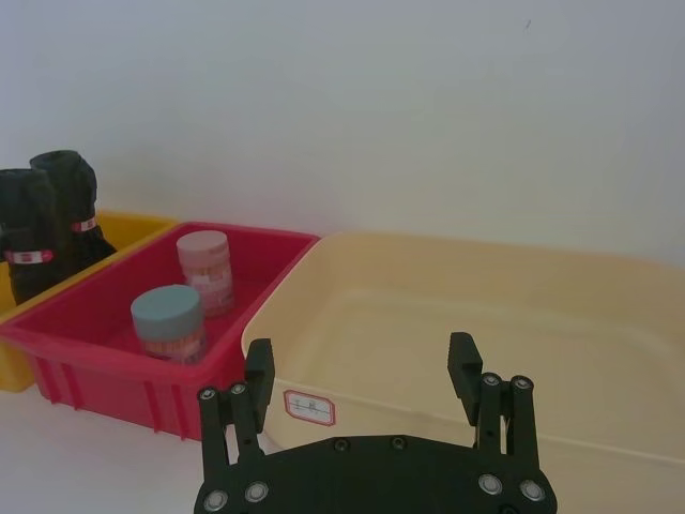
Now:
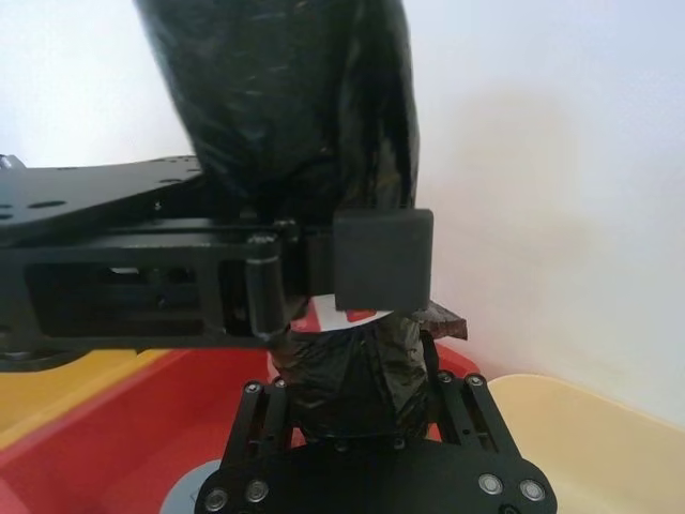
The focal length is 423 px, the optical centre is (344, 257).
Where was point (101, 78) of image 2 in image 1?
out of view
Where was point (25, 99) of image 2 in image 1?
out of view
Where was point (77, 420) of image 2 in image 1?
[56, 301]
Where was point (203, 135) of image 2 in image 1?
moved
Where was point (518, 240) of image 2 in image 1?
[324, 148]
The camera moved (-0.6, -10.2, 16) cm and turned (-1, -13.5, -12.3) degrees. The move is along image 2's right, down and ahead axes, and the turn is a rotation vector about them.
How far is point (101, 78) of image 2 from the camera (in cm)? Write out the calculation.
Match in image 1: out of view, so can't triangulate
Depth by eye ~ 44.6 cm
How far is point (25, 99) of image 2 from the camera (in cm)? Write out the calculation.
Match in image 1: out of view, so can't triangulate
Depth by eye ~ 55.4 cm
